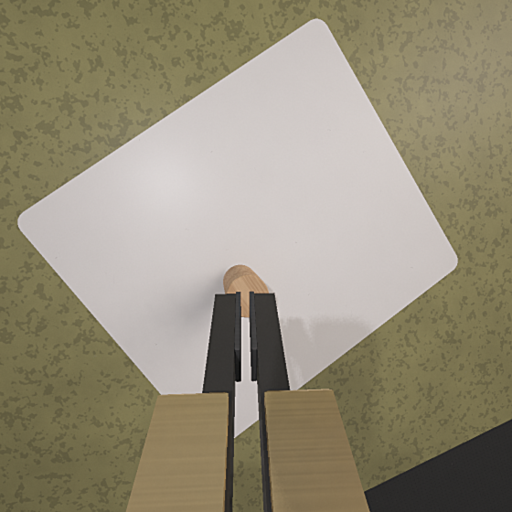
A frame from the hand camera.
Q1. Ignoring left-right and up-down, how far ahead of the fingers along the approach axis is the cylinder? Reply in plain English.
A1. 0.096 metres ahead.

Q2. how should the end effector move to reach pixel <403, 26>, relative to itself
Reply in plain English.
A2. Approximately 0.177 metres right, 0.146 metres up and 0.286 metres forward.

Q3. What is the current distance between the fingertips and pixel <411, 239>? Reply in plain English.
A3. I estimate 0.283 metres.

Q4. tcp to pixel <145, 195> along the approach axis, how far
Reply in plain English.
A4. Approx. 0.184 metres.

